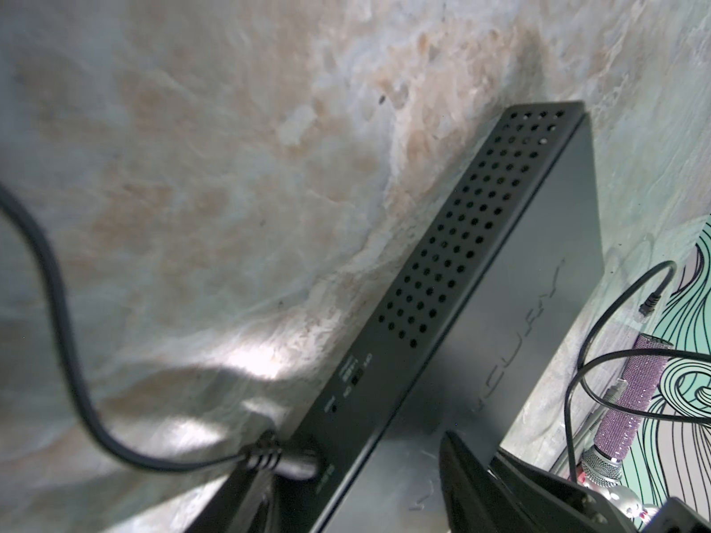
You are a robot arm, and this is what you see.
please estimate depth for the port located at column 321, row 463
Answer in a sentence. The port located at column 321, row 463 is at a depth of 3.5 in.
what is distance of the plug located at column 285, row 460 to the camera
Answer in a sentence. The depth of the plug located at column 285, row 460 is 3.2 in.
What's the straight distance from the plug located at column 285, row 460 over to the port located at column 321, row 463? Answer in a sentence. Measured in 3D, the distance from the plug located at column 285, row 460 to the port located at column 321, row 463 is 0.5 in.
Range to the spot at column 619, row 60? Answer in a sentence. Relative to the camera, the spot at column 619, row 60 sits at a depth of 5.7 in.
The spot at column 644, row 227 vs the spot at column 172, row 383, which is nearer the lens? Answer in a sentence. Comparing how far the spot at column 644, row 227 and the spot at column 172, row 383 are from the camera, the nearer is the spot at column 172, row 383.
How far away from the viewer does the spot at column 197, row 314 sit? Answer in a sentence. Along the camera's viewing axis, the spot at column 197, row 314 is 2.7 in out.
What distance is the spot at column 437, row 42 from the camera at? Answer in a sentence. Along the camera's viewing axis, the spot at column 437, row 42 is 3.3 in out.
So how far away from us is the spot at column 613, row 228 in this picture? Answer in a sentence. The estimated depth of the spot at column 613, row 228 from the camera is 8.6 in.
